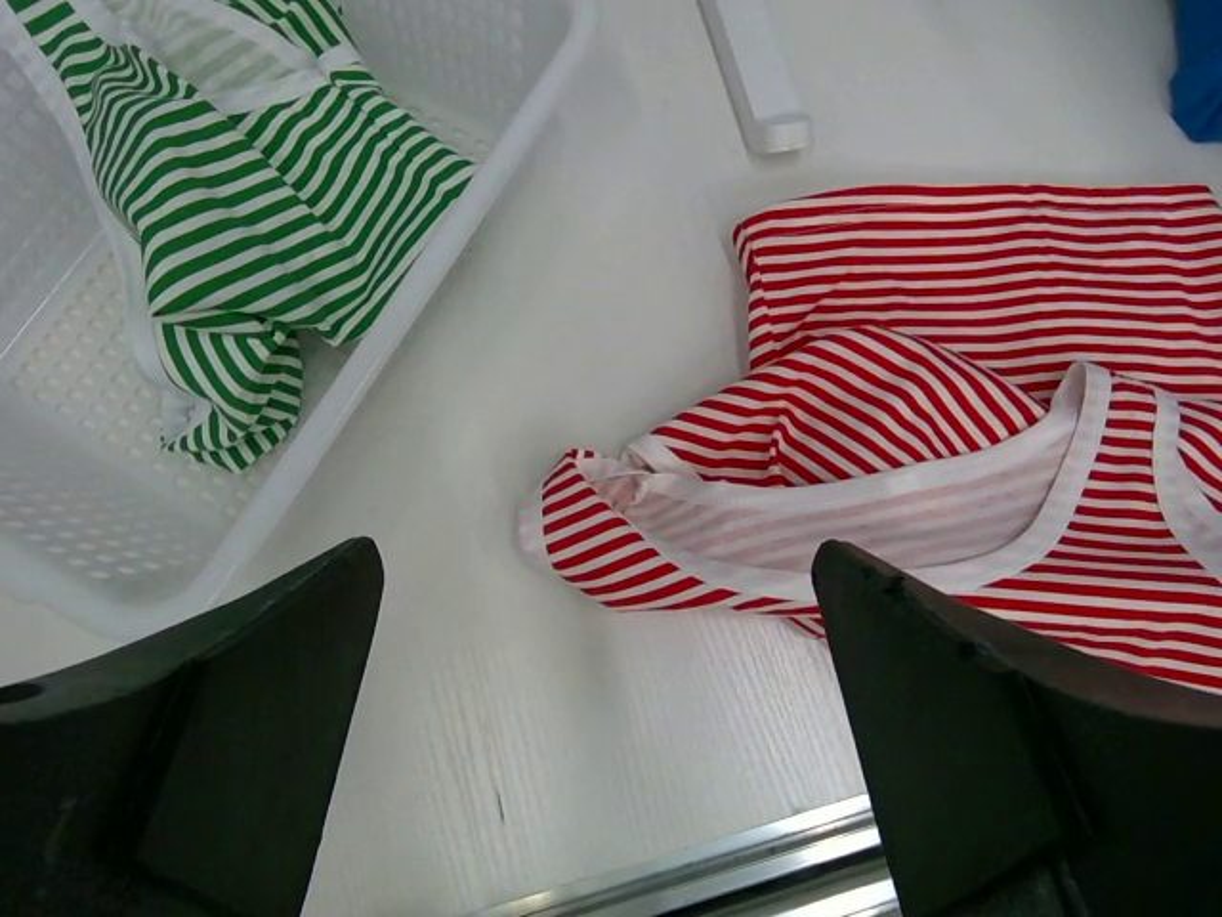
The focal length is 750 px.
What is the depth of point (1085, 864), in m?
0.069
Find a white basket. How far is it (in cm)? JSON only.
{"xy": [125, 535], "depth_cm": 33.1}
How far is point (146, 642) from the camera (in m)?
0.094
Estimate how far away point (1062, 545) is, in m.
0.335
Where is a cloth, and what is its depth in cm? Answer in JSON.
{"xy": [270, 195], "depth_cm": 32.1}
